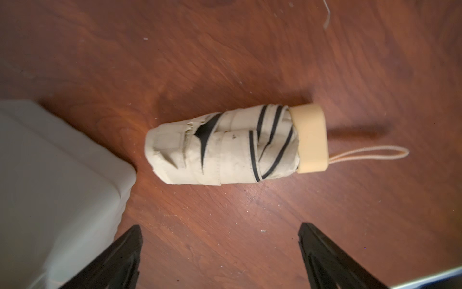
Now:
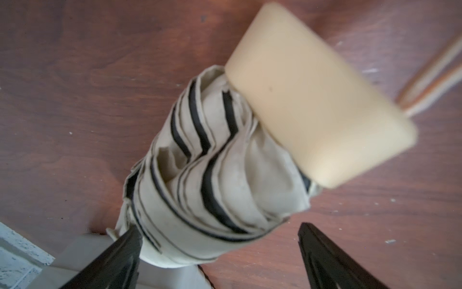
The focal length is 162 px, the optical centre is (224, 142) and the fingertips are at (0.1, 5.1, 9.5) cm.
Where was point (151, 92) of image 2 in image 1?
[225, 72]
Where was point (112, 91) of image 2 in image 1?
[205, 52]
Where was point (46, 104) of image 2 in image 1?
[153, 13]
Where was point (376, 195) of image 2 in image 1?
[274, 199]
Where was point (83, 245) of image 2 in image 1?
[34, 111]
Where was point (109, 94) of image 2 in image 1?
[202, 51]
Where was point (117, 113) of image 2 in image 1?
[195, 62]
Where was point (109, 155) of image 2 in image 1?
[156, 74]
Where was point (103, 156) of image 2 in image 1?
[151, 70]
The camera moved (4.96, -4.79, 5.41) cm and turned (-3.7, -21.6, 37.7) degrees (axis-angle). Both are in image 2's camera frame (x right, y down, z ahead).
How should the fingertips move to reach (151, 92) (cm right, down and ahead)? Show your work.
Same point in image 1: (225, 72)
Lens distortion: small
With the camera's turn undone = (225, 72) rotated by (3.7, 21.6, -37.7) degrees = (235, 53)
Disparity in x = 235 - 151 = 84 px
Pixels from centre = 235 - 224 = 11 px
Depth = (focal length × move right - pixels from centre × move ahead) / disparity = (162 × 4.96 - 11 × 5.41) / 84 = (803.52 - 59.51) / 84 = 744.01 / 84 = 8.9 cm
Right of the camera = (x - centre x) × depth / focal length = (151 - 224) × 8.9 / 162 = -4.0 cm
Down from the camera = (y - centre y) × depth / focal length = (92 - 142) × 8.9 / 162 = -2.7 cm
Offset = (right, down, depth) - fingertips = (-4.0, -2.7, 8.9) - (0.1, 5.1, 9.5) = (-4.1, -7.8, -0.6) cm
Would closing now pinch that exact spot? no
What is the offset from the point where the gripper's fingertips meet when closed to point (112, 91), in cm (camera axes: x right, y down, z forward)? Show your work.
Same point in image 1: (205, 52)
Lens distortion: small
With the camera's turn undone = (205, 52) rotated by (3.7, 21.6, -37.7) degrees = (208, 54)
Disparity in x = 208 - 112 = 96 px
Pixels from centre = 208 - 224 = -16 px
Depth = (focal length × move right - pixels from centre × move ahead) / disparity = (162 × 4.96 - (-16) × 5.41) / 96 = (803.52 - (-86.56)) / 96 = 890.08 / 96 = 9.3 cm
Right of the camera ≈ -6.4 cm
Down from the camera ≈ -2.7 cm
Offset = (right, down, depth) - fingertips = (-6.4, -2.7, 9.3) - (0.1, 5.1, 9.5) = (-6.5, -7.8, -0.2) cm
Would closing now pinch that exact spot? no
